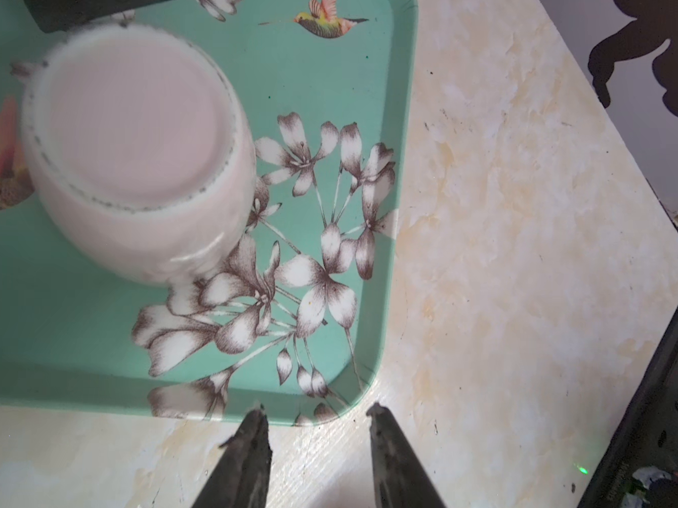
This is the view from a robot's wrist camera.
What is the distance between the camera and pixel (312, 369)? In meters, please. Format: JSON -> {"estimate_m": 0.205}
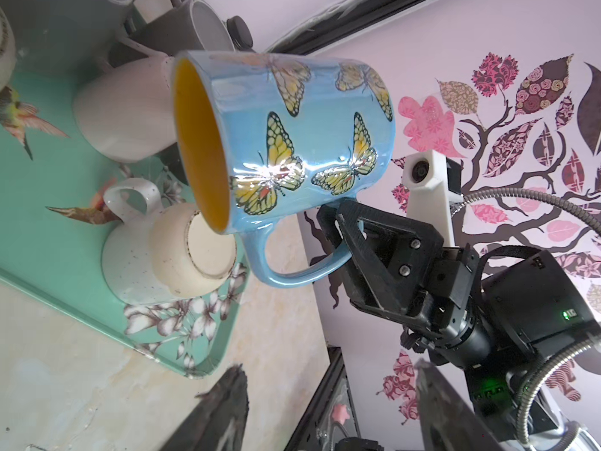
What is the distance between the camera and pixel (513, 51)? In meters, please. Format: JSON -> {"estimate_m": 0.547}
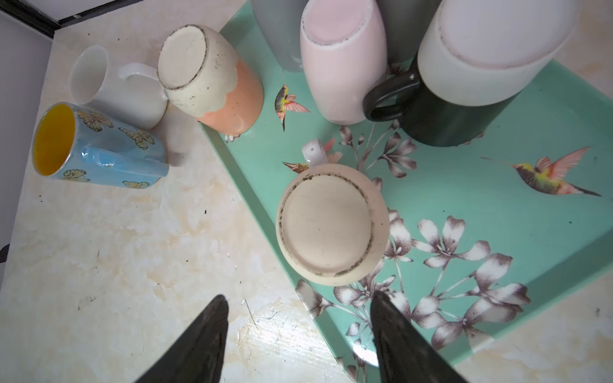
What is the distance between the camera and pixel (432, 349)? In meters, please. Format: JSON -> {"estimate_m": 0.063}
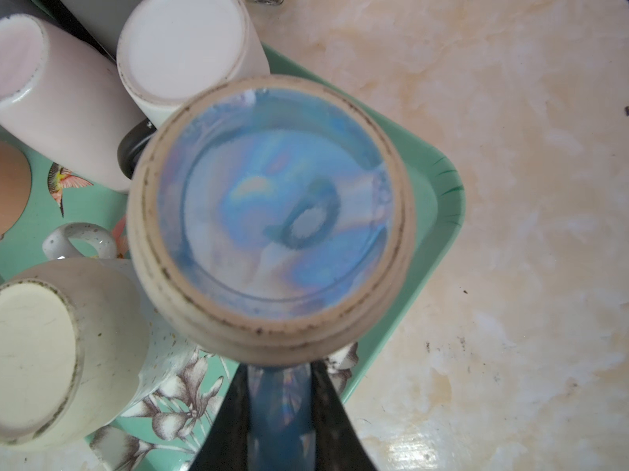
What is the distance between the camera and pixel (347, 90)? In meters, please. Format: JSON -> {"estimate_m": 0.222}
